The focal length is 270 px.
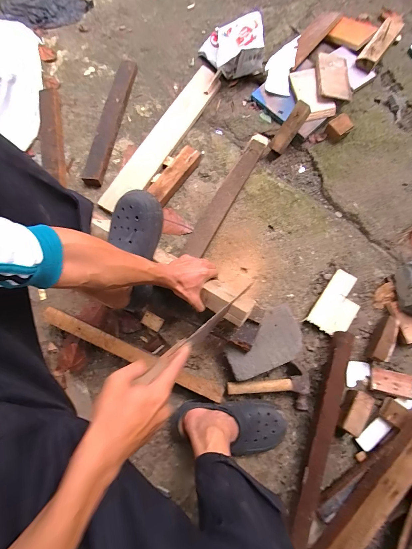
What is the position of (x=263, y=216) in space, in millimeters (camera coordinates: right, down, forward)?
(178, -179, 827)

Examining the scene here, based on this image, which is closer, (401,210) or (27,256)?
(27,256)

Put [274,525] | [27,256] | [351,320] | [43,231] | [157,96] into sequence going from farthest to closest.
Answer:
1. [157,96]
2. [351,320]
3. [274,525]
4. [43,231]
5. [27,256]

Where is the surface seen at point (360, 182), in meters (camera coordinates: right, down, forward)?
(0.499, -0.297, 0.862)

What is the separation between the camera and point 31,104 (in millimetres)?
992

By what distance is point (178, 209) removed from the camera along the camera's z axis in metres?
0.84

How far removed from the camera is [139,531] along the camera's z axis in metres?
0.32

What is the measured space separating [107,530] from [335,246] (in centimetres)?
79.5

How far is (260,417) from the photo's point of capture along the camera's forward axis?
63.7 centimetres

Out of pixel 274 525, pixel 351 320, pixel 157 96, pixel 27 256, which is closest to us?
pixel 27 256

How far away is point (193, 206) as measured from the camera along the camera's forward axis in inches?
33.18

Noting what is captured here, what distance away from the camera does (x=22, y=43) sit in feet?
3.20

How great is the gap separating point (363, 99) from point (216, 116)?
1.708 ft

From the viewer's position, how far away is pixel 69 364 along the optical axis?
0.73m

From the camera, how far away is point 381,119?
91.2 centimetres

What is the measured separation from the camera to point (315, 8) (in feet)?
3.46

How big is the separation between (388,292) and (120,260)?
72.1cm

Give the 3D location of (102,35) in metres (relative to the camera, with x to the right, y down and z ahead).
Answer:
(-0.414, -0.955, 1.064)

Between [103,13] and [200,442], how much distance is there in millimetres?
1579

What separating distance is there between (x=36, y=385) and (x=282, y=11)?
4.907 feet

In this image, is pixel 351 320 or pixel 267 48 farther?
pixel 267 48

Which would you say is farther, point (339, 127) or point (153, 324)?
point (339, 127)

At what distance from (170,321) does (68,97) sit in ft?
2.92
